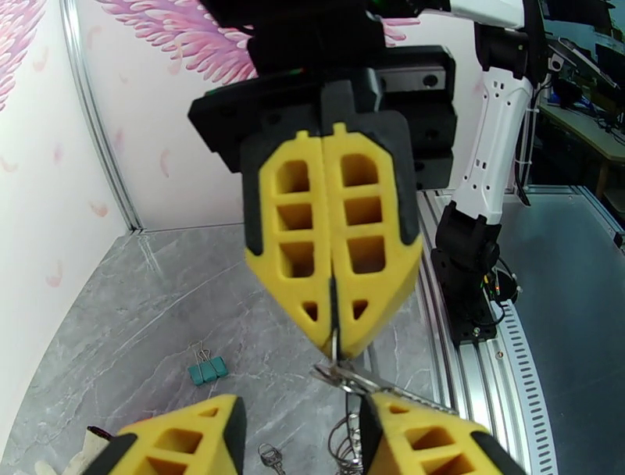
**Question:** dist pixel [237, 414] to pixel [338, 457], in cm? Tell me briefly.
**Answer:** Pixel [338, 457] lies at a distance from pixel [237, 414] of about 29.9 cm.

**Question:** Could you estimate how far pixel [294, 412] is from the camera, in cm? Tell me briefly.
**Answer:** Pixel [294, 412] has a depth from the camera of 36.2 cm.

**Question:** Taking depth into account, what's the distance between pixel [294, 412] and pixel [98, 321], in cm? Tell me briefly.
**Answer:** As the crow flies, pixel [294, 412] to pixel [98, 321] is 43.6 cm.

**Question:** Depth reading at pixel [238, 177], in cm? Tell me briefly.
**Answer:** Measured from the camera, pixel [238, 177] is 75.1 cm away.

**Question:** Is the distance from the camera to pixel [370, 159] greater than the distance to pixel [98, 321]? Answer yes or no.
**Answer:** no

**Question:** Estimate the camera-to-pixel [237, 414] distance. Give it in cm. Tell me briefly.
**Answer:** The distance from the camera to pixel [237, 414] is 7.9 cm.

